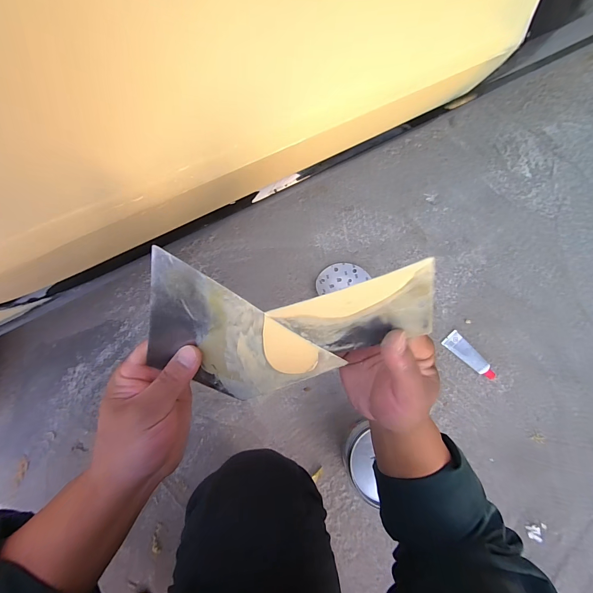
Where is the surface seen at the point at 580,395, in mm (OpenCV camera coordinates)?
(630, 219, 665)

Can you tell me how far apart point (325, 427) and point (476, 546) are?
0.392 meters

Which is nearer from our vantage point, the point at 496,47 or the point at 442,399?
the point at 496,47

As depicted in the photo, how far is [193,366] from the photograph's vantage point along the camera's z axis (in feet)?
0.834

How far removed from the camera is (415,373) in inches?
9.13

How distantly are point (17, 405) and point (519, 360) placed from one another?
115.2cm

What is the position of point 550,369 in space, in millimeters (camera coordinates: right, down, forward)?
(575, 166, 680)

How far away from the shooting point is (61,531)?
22.2 cm

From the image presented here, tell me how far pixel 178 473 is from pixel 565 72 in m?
1.492

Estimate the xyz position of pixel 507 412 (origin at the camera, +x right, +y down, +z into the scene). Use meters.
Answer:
(0.469, 0.257, 0.668)

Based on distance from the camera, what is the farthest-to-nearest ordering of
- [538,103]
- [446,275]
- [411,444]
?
[538,103], [446,275], [411,444]

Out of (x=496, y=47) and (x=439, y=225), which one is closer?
(x=496, y=47)

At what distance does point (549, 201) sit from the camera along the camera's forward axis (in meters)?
0.781

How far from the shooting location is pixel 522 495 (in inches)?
24.80

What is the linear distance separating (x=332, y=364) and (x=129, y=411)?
169mm

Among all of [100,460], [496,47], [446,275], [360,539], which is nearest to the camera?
[100,460]

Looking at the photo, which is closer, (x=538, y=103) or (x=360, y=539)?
(x=360, y=539)

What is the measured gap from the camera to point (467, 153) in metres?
0.822

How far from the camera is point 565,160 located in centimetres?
81.4

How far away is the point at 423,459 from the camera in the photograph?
0.959ft

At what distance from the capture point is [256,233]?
780 millimetres

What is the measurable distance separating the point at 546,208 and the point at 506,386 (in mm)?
473

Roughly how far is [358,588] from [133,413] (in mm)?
655
